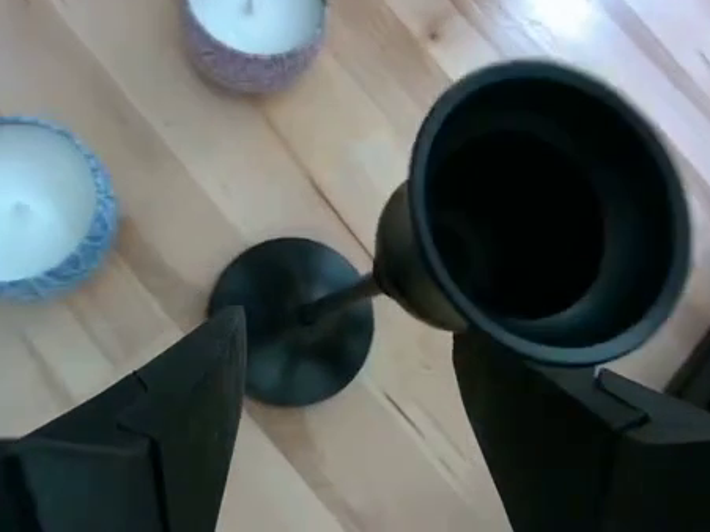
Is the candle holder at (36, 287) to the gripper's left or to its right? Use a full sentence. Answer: Relative to the gripper, the candle holder at (36, 287) is on the left.
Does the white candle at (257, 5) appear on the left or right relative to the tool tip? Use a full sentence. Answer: From the hand's current position, the white candle at (257, 5) is to the left.
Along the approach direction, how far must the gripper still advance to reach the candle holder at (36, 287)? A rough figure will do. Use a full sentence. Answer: Along the tool axis, the candle holder at (36, 287) sits beyond the tool tip by 6 cm.
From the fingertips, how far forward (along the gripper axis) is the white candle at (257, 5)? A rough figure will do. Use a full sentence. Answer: Counting only the direction the gripper points, the white candle at (257, 5) is ahead of the jaw tips by 13 cm.
